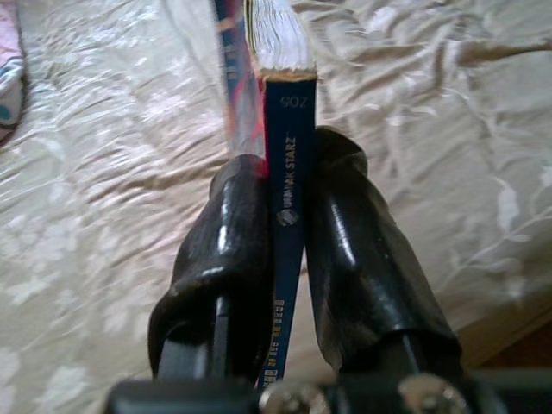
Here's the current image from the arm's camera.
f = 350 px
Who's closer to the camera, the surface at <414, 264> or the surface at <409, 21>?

The surface at <414, 264>

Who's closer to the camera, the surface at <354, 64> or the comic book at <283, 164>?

The comic book at <283, 164>

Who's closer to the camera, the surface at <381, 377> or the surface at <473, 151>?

The surface at <381, 377>

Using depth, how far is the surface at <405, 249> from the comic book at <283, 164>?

3.1 centimetres

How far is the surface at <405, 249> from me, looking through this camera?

7.1 centimetres

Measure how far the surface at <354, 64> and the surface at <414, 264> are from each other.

54.0 centimetres

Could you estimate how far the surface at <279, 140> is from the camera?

7.0 centimetres

